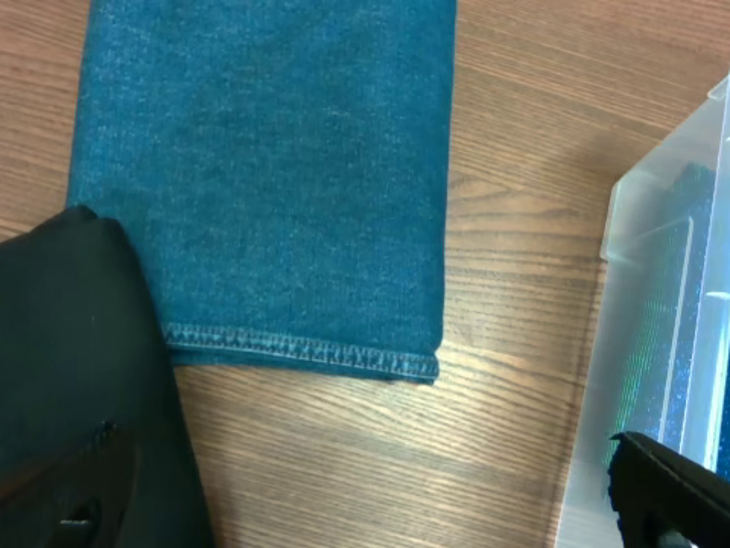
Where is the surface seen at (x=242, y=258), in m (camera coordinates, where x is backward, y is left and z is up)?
(-0.271, 0.067, 0.009)

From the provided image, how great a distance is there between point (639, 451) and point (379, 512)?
24.4 cm

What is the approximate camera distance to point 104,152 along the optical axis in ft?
0.934

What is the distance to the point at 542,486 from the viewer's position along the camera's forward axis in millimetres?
312

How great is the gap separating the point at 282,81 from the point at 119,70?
9.7 cm

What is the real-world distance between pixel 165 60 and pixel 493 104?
0.232 meters

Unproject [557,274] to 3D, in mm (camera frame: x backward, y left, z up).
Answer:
(-348, -137, -1)

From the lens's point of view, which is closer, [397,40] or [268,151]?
[268,151]

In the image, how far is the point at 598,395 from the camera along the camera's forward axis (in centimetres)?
32.1

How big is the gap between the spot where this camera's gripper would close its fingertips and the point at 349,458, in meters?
0.222

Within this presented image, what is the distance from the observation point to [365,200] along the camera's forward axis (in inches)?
11.17

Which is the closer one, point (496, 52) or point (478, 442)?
point (478, 442)

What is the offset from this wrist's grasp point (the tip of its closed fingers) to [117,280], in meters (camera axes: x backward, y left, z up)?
(-0.143, 0.119, 0.031)

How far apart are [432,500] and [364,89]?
0.254m

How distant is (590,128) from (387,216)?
0.206m

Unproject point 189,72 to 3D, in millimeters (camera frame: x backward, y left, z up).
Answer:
(-298, 106, 121)

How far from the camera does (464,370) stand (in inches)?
12.75

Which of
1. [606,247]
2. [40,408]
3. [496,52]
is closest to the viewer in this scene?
[40,408]

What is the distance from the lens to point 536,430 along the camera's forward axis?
320 mm

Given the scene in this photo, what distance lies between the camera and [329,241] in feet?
0.908

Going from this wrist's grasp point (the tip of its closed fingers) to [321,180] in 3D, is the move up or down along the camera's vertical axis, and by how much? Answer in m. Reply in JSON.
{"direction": "up", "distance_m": 0.087}

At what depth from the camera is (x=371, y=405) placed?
312mm

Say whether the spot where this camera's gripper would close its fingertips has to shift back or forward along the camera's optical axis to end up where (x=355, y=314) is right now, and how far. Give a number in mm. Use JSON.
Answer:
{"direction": "forward", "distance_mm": 178}

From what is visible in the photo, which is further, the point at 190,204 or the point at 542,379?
the point at 542,379

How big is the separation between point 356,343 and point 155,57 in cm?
21.0

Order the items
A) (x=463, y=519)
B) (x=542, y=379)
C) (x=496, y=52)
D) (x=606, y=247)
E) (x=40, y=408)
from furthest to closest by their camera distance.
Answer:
(x=496, y=52) → (x=606, y=247) → (x=542, y=379) → (x=463, y=519) → (x=40, y=408)

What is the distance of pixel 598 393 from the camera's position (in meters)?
0.321
